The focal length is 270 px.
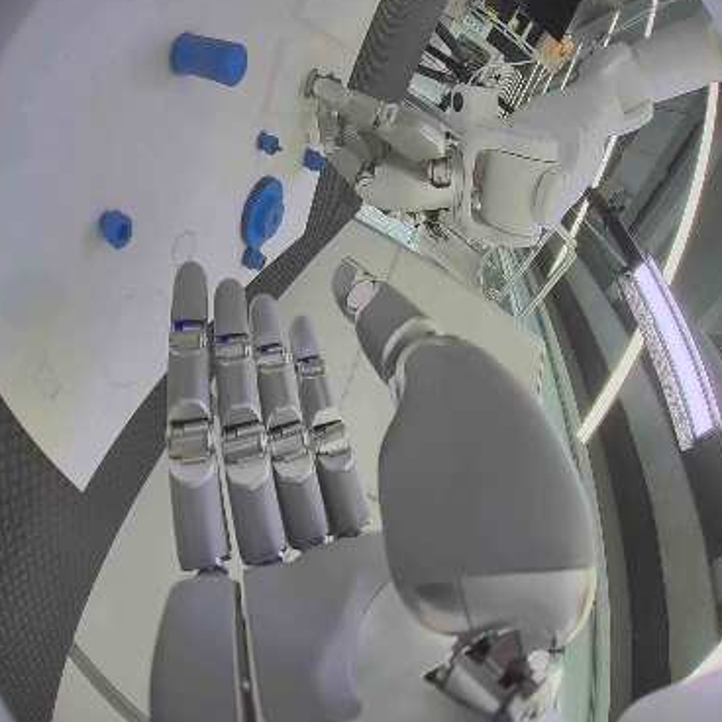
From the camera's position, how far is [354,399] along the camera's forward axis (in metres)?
1.339

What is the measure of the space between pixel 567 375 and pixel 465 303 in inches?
55.09

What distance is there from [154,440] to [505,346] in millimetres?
1596

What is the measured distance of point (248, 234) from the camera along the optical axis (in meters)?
0.245

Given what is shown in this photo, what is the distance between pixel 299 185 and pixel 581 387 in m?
2.633

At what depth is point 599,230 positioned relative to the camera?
1.908 m

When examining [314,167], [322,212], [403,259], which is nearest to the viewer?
[314,167]

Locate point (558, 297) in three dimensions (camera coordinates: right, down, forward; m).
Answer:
(2.313, -0.638, 2.581)

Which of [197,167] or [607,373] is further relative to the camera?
[607,373]

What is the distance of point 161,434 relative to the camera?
0.251m

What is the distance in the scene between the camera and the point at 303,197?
1.176 ft

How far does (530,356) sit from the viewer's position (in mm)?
1411

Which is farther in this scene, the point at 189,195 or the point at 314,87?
the point at 314,87

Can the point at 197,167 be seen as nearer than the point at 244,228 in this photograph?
Yes

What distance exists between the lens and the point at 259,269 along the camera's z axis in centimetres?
28.5

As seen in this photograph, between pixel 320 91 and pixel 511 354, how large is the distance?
152.5cm

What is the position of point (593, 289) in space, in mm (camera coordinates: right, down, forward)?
(2362, -630, 2046)

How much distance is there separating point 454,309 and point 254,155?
1376 millimetres

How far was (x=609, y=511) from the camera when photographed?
54.79 inches

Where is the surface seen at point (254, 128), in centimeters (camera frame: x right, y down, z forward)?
(-9.2, -15.7, 18.4)

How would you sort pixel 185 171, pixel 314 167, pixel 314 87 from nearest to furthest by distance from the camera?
pixel 185 171
pixel 314 87
pixel 314 167

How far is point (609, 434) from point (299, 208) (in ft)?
8.906

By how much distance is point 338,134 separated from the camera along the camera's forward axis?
0.229m
